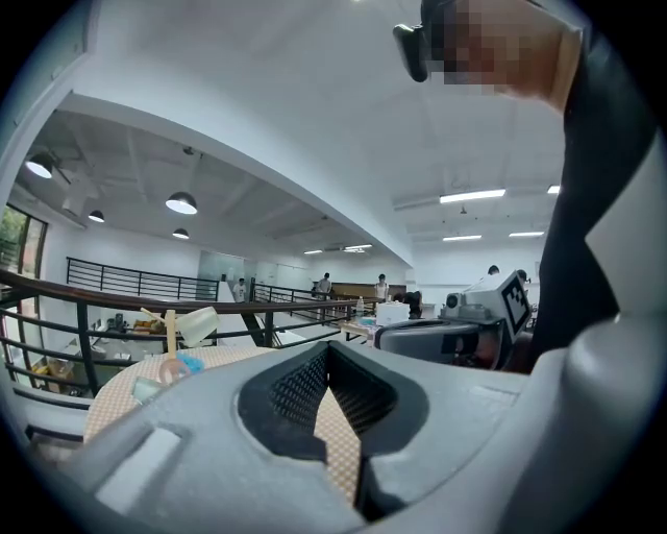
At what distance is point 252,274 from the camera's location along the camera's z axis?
678.3cm

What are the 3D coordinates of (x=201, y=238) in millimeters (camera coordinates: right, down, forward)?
(-4884, -990, 5019)

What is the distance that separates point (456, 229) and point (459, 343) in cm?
669.9

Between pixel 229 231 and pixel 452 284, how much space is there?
9113mm

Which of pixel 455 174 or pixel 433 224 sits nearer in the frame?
pixel 455 174

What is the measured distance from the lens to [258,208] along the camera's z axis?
4.947 m

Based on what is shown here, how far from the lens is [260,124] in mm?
1131

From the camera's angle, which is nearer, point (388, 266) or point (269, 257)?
point (388, 266)

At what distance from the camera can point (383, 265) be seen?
6263 mm

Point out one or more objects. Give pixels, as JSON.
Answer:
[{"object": "mug tree", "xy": [170, 333]}]

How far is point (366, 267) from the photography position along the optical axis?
6.452 meters

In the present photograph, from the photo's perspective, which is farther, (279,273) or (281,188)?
(279,273)

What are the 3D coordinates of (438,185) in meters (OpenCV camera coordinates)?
(2.566, -1.873, 3.067)

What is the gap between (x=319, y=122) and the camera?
1.853 metres

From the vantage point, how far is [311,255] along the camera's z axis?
7817mm

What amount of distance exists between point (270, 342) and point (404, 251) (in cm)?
487.9

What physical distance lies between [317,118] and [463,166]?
297.7 cm

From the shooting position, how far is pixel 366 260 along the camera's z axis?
652.3 cm
